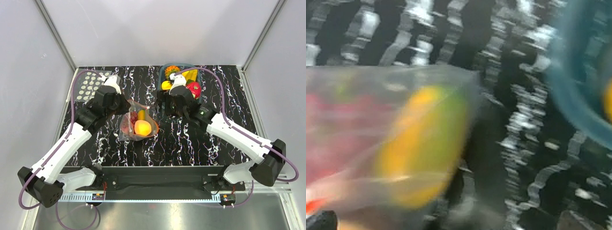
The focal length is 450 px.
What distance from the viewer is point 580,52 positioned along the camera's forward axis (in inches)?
15.95

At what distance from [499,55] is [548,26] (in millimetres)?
50

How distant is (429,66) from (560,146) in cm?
14.8

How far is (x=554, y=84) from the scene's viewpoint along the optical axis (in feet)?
1.324

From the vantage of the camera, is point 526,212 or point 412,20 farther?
point 412,20

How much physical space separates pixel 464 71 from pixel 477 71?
0.040 ft

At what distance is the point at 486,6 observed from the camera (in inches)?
17.45

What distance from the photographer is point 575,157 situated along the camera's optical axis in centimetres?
38.2

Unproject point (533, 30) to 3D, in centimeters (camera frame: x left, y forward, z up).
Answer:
(-6.8, 42.3, 7.6)

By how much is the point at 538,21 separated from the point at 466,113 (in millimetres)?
108

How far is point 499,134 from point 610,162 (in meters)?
0.097

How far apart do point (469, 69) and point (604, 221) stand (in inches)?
7.12

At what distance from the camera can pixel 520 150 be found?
0.397 metres

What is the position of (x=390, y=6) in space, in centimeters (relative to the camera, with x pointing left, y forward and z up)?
(7.0, 47.4, 11.0)

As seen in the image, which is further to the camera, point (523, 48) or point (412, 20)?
point (412, 20)

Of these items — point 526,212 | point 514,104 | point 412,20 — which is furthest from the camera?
point 412,20

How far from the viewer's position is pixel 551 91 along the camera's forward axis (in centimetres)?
40.3

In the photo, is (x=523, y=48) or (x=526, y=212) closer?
(x=526, y=212)

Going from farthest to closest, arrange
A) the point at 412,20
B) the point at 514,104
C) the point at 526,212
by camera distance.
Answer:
the point at 412,20, the point at 514,104, the point at 526,212

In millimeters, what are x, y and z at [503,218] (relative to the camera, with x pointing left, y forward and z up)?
(-38, 384, -90)

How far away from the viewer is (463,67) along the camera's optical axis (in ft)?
1.420

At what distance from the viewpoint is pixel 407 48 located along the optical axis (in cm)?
45.6

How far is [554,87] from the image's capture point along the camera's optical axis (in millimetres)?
403
